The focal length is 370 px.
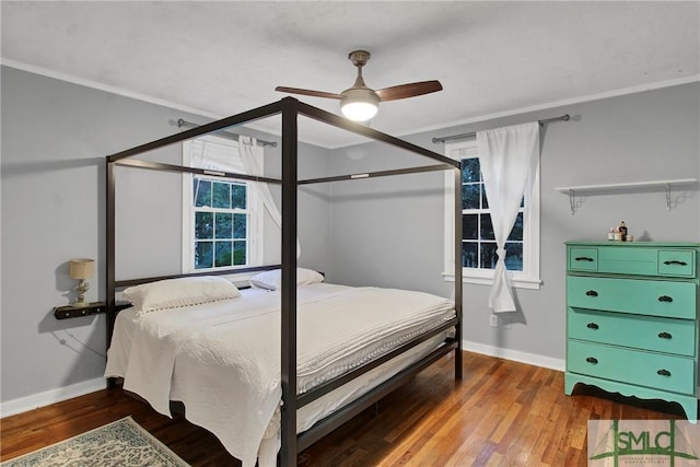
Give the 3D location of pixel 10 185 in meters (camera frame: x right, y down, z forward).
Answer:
(-2.36, -0.33, 2.55)

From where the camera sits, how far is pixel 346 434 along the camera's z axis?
232 cm

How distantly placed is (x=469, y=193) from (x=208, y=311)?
287 centimetres

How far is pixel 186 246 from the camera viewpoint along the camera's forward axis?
3504 millimetres

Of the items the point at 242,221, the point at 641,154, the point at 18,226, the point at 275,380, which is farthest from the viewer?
the point at 242,221

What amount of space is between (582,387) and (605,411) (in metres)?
0.42

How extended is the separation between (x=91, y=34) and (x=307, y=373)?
7.71 ft

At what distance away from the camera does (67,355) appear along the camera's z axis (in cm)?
281

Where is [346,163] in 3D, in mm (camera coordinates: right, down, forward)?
(-52, -952, 4988)

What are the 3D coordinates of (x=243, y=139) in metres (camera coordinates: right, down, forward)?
(-1.14, -1.01, 3.93)

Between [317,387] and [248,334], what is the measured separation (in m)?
0.49

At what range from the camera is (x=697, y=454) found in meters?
2.11

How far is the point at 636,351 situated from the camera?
2654 millimetres

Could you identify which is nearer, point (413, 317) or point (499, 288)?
point (413, 317)

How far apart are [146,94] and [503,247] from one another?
140 inches

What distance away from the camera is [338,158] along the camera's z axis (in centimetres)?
507

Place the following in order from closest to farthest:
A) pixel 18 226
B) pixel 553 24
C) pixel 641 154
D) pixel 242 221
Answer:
1. pixel 553 24
2. pixel 18 226
3. pixel 641 154
4. pixel 242 221

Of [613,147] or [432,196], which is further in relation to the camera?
[432,196]

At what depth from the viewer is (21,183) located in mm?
2598

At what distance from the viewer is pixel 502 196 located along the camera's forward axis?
11.9 feet

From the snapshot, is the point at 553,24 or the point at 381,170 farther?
the point at 381,170

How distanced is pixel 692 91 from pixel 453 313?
8.31 feet

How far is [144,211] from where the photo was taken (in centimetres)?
322
